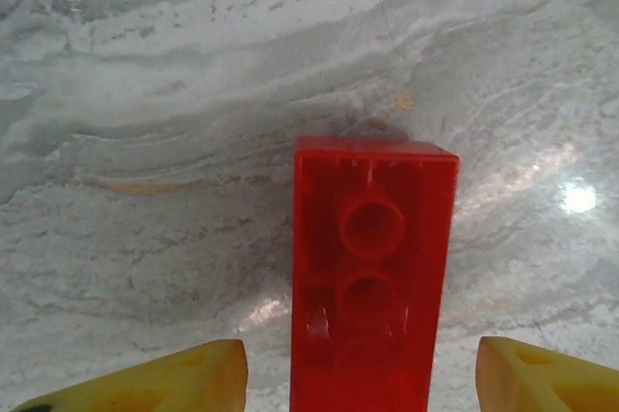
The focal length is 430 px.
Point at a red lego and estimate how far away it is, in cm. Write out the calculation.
Position in the image: (369, 277)
Edge pixels: (292, 284), (443, 286)
Size in the image = √((443 − 292)² + (286 − 284)²) = 151 px
Actual size ≈ 3.2 cm
Distance from the camera = focal length × actual size ÷ size in the image = 430 × 3.2 ÷ 151 = 9.1 cm
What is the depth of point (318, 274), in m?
0.088
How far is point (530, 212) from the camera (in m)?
0.115
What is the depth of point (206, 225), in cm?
10.4
